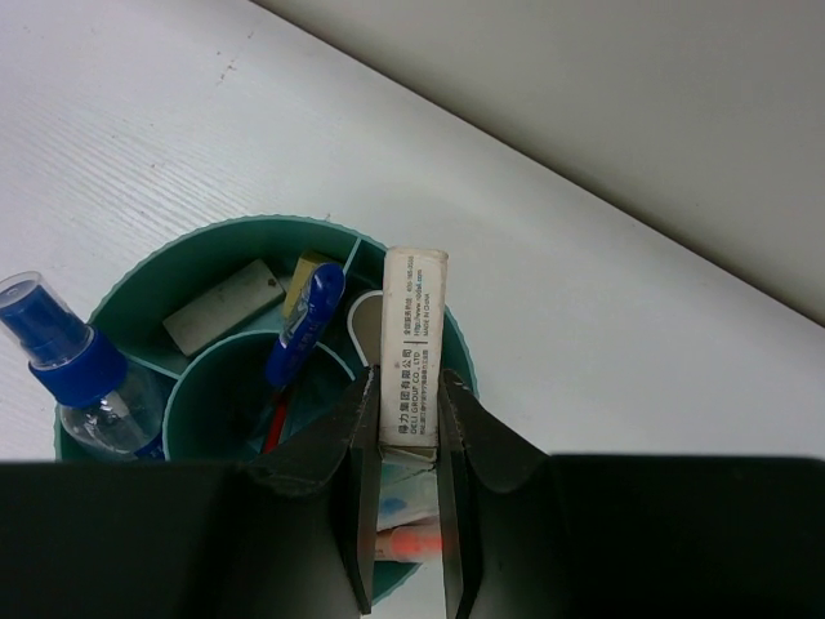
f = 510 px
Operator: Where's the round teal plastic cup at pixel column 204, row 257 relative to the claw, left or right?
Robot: left
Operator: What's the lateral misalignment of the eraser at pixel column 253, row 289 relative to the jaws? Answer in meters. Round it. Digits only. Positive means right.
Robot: -0.07
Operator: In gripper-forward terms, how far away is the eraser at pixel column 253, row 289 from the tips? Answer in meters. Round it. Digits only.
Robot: 0.08
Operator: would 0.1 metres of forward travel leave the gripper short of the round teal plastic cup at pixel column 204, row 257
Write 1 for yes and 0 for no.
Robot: 0
